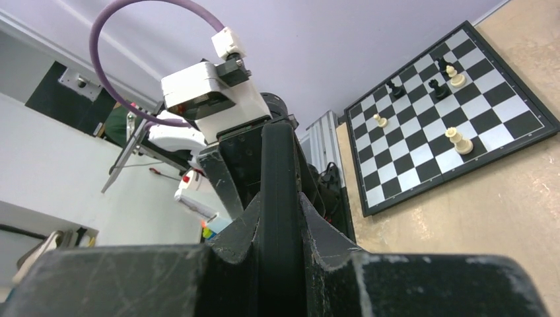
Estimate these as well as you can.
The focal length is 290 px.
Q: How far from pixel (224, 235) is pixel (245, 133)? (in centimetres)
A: About 15.1 cm, straight-line.
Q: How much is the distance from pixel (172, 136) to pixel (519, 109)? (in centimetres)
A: 52.8 cm
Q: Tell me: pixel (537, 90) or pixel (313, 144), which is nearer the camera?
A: Pixel (537, 90) is nearer.
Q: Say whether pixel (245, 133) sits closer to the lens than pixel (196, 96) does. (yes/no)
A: No.
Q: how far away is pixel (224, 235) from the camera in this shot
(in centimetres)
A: The camera is 9.0 cm from pixel (224, 235).
